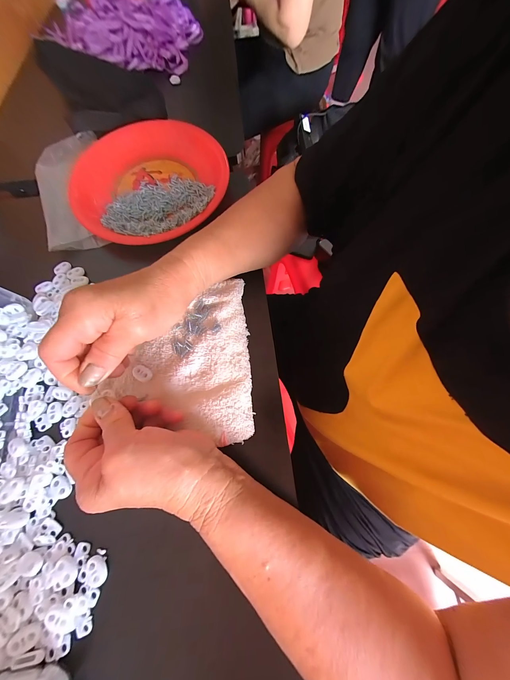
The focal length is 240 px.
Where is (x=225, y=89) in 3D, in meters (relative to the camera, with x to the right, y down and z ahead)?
(-0.096, -0.814, 0.774)

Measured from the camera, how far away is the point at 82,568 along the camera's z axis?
210 millimetres

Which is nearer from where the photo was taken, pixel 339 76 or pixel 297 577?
pixel 297 577

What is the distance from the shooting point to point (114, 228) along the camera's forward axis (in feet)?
1.093

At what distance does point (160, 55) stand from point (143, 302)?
638 mm

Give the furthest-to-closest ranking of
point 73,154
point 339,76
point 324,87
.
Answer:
point 339,76 → point 324,87 → point 73,154

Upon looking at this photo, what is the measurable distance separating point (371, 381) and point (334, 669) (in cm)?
17.7

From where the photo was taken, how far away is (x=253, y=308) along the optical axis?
580 millimetres

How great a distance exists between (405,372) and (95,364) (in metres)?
0.238

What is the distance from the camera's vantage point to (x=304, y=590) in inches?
6.00

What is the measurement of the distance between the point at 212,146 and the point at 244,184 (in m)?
1.201

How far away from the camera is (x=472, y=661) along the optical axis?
0.485ft

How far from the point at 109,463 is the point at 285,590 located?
0.458ft

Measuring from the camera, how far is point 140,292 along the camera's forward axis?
17.8cm

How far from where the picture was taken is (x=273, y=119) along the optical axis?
3.311 feet

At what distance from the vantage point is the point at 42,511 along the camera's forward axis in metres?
0.225

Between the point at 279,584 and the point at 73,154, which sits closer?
the point at 279,584

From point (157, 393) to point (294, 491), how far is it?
1.035ft

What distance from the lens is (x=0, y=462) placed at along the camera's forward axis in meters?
0.237

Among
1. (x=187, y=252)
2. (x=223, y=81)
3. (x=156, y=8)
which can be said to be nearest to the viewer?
(x=187, y=252)

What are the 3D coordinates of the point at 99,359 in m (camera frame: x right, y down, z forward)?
(-0.123, 0.015, 0.187)

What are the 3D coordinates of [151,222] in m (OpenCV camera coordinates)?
(-0.143, -0.163, 0.330)

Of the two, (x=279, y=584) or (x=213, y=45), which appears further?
(x=213, y=45)
